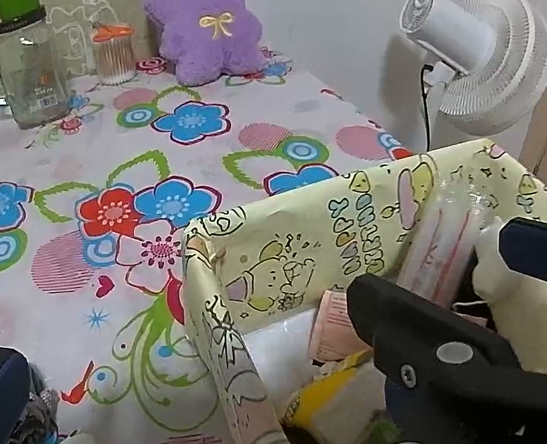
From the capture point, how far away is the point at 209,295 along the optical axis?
151 mm

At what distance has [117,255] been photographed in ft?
0.98

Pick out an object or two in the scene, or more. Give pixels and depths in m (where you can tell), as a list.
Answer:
- yellow cartoon-print box [305, 231]: 0.204 m
- cotton swab tub [113, 53]: 0.502 m
- glass jar [30, 70]
- purple plush [204, 11]: 0.483 m

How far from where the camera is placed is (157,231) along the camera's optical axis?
1.049 feet

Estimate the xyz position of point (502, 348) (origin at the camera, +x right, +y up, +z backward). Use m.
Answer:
(0.043, -0.022, -0.068)

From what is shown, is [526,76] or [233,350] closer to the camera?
[233,350]

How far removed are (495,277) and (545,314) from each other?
3.2cm

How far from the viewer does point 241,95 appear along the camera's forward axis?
49.2 cm

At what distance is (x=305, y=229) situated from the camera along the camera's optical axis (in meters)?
0.20

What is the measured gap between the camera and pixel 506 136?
112.6cm

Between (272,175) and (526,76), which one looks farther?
(526,76)

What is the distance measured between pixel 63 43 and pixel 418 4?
0.56 metres

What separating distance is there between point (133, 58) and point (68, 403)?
470 mm

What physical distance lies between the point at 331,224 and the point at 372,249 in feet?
0.14

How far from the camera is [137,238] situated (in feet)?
1.03

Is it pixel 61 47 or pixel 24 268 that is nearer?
pixel 24 268

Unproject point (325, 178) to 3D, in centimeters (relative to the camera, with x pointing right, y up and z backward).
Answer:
(4.6, 3.8, -37.1)

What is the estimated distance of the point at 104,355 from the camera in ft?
0.78
